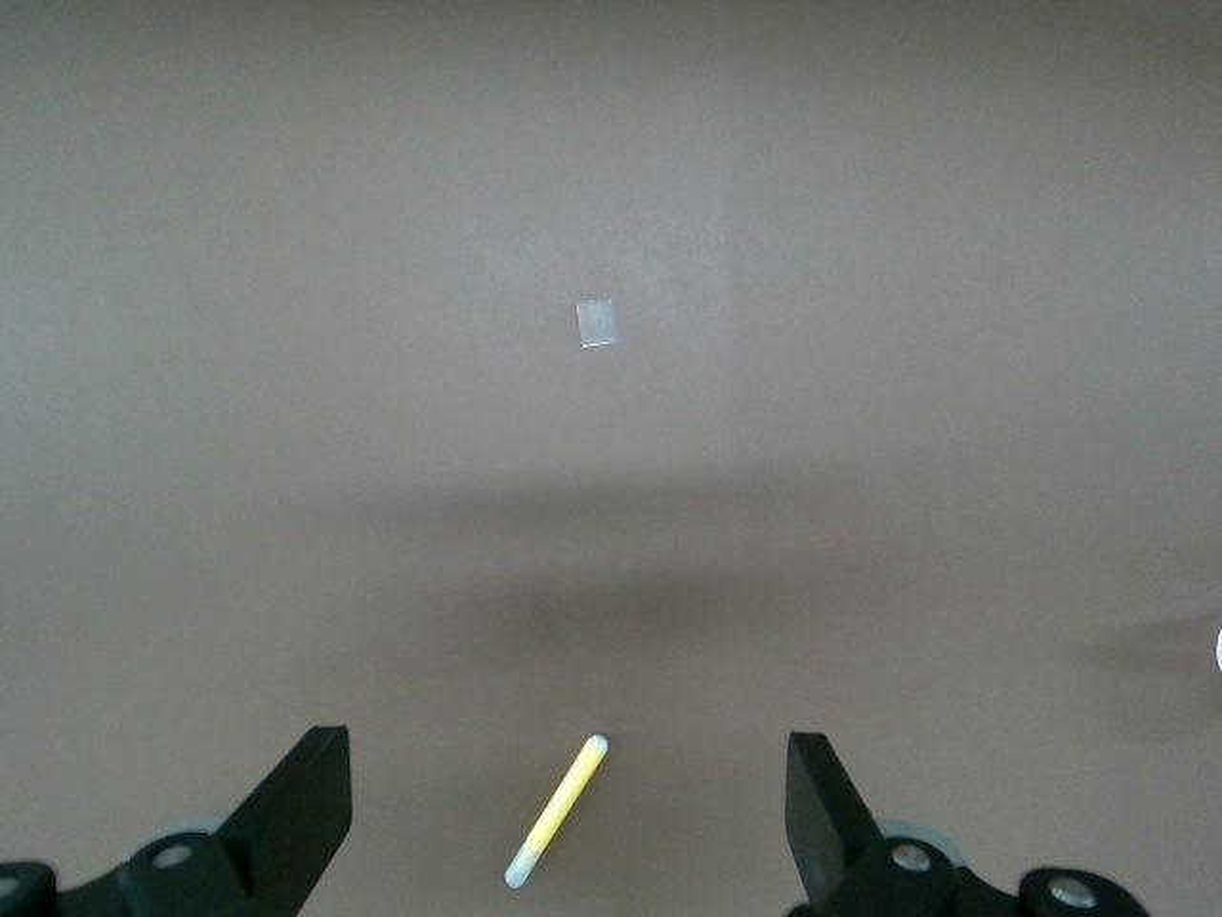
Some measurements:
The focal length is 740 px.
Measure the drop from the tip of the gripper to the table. I'd estimate 353 millimetres.
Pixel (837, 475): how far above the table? It's 0 millimetres up.
